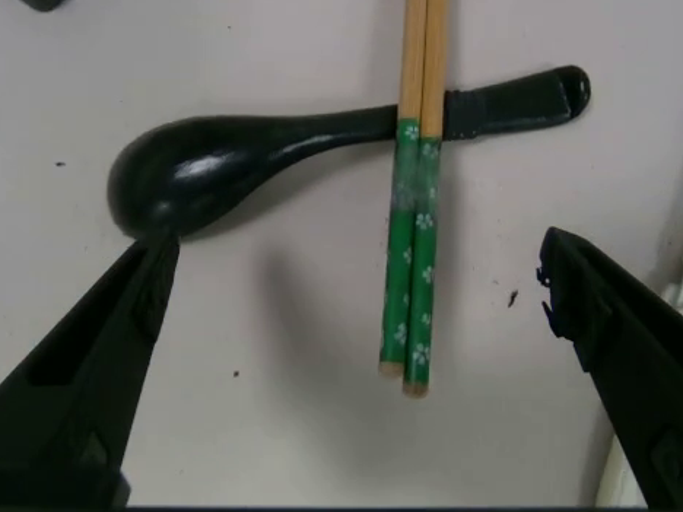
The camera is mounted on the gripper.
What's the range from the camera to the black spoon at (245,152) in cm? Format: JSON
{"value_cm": 14.3}
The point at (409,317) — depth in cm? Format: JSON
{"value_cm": 13.3}
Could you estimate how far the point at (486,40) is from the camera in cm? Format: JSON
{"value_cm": 16.8}
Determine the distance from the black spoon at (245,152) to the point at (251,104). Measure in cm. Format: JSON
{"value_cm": 3.5}
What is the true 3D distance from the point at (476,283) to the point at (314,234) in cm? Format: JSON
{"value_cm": 5.7}
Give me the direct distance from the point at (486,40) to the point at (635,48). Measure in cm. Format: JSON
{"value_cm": 5.1}
